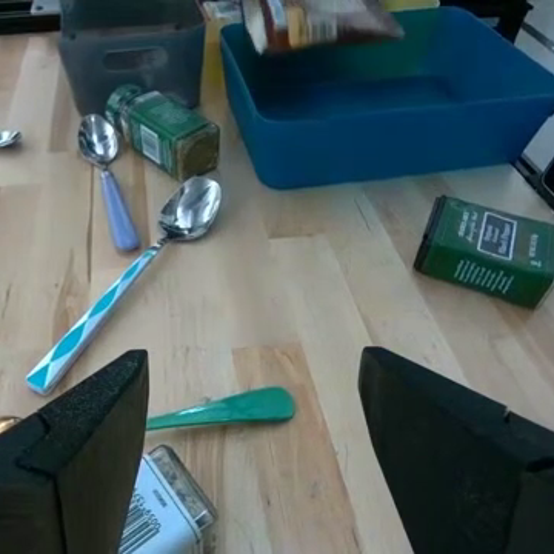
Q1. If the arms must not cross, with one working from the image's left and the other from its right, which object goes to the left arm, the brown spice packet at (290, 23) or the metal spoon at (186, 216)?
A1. the metal spoon

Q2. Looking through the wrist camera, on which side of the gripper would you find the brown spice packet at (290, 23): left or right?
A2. right

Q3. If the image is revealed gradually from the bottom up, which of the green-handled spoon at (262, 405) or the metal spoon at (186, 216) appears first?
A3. the green-handled spoon

